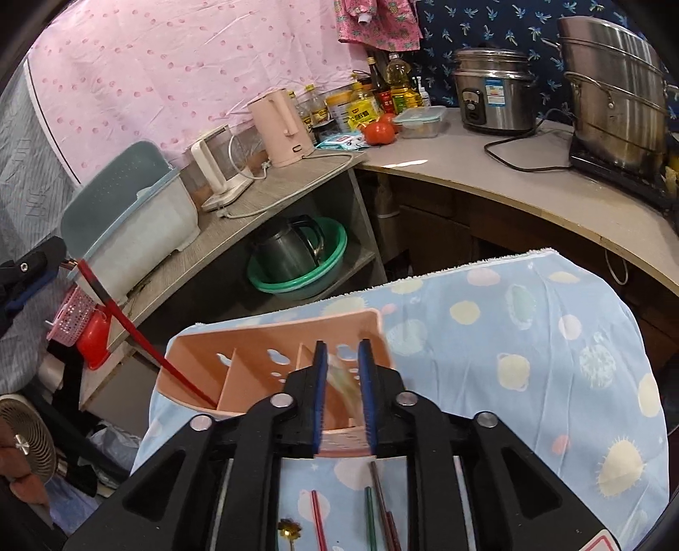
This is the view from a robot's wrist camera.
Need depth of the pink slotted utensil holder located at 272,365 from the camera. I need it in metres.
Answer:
~0.217 m
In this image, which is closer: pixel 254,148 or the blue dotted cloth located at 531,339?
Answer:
the blue dotted cloth located at 531,339
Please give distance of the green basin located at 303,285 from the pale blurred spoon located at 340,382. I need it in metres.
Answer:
~0.530 m
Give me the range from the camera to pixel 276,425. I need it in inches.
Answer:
~2.6 in
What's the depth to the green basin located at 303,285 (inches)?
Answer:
~27.9 in
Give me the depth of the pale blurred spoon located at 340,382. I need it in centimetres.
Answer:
~19.5 cm
